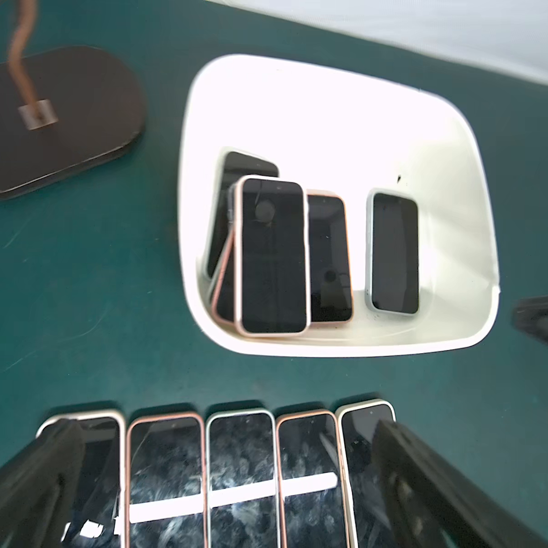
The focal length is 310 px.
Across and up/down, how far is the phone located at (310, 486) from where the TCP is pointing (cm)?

right by 8.7 centimeters and down by 25.4 centimeters

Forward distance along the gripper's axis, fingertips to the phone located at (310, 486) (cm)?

around 12.9 centimeters

